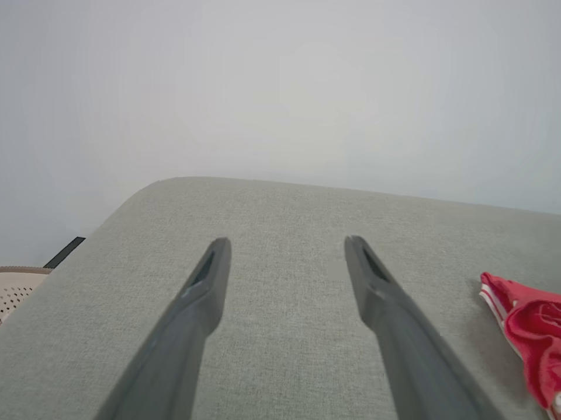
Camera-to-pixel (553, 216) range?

41.3cm

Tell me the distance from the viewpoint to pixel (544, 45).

45.4cm

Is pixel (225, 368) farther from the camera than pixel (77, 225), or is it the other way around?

pixel (77, 225)

